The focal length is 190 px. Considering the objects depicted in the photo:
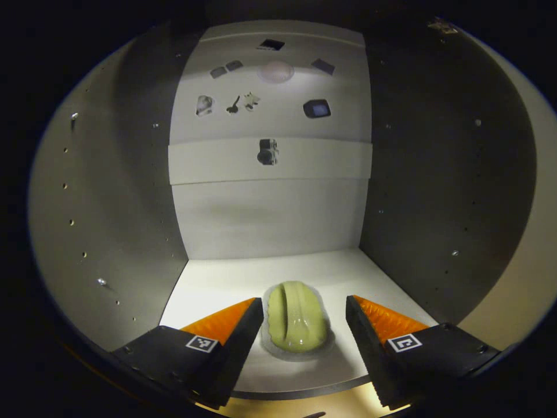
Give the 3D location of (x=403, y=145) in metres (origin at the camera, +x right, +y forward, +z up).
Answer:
(0.175, 0.206, 0.106)

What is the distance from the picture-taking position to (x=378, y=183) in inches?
11.22

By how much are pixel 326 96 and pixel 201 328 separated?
0.38 m

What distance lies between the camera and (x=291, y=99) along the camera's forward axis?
263mm

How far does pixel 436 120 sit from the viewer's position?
13.4 centimetres

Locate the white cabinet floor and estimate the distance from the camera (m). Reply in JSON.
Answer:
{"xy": [212, 284], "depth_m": 0.264}

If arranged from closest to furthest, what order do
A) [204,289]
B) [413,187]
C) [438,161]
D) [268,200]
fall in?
1. [438,161]
2. [413,187]
3. [204,289]
4. [268,200]

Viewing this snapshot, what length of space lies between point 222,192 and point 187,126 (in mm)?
149

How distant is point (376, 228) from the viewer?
0.30 m

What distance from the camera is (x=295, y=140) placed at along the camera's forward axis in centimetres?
28.3

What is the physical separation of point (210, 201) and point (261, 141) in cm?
14.2

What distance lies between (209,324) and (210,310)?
0.444 ft

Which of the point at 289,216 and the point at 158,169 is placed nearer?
the point at 158,169

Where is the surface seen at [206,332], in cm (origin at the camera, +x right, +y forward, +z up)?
(-4.9, 8.6, -8.6)

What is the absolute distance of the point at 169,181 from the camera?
0.28 meters

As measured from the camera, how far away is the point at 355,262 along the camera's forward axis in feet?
1.02

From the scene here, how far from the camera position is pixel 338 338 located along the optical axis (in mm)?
152

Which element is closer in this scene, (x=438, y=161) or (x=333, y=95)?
(x=438, y=161)
